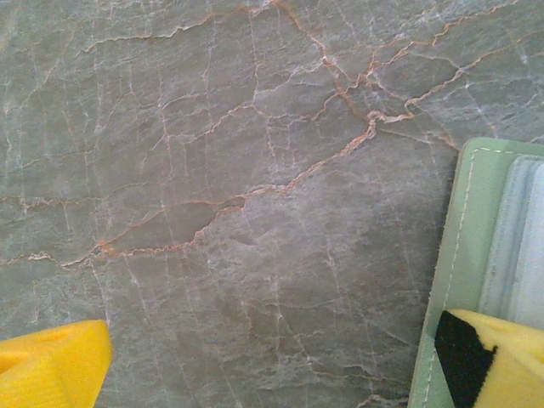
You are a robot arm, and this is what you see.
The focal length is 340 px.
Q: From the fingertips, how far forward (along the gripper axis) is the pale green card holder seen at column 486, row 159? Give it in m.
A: 0.027 m
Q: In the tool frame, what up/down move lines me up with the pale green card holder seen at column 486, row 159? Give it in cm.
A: up by 4.1 cm
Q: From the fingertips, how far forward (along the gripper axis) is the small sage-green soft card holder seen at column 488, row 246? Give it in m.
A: 0.013 m
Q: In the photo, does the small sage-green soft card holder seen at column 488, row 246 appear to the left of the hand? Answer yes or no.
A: no
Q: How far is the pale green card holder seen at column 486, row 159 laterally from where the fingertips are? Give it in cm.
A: right by 6.4 cm
